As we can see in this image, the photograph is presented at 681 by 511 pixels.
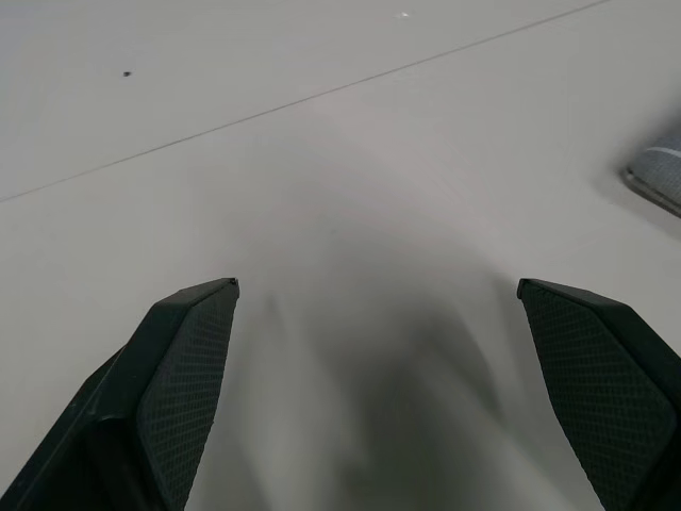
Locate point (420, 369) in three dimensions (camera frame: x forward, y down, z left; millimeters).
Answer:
(111, 30, -21)

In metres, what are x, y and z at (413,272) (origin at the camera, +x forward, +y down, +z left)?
(0.126, 0.005, -0.022)

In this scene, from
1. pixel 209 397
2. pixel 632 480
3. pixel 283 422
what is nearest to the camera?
pixel 632 480

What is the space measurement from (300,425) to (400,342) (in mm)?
34

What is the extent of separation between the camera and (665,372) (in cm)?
6.0

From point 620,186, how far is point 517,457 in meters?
0.099

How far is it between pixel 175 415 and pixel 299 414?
47 millimetres

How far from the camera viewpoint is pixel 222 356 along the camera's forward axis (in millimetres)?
91

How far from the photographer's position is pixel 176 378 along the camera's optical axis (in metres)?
0.067

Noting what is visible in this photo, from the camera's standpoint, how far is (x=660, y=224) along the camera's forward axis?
0.433 feet

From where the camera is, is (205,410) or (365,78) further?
(365,78)

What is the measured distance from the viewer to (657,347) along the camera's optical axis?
65 mm

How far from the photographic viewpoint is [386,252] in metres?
0.131

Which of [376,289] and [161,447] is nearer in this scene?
[161,447]

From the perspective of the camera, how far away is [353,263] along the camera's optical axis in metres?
0.131

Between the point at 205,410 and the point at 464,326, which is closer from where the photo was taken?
the point at 205,410

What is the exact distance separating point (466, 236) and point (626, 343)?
0.222ft

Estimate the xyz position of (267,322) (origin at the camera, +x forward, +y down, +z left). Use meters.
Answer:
(0.123, 0.019, 0.021)

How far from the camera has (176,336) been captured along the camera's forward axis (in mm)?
66

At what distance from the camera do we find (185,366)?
0.231 ft

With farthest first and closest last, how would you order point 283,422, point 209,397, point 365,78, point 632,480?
point 365,78 → point 283,422 → point 209,397 → point 632,480

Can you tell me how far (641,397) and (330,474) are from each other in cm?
6.8
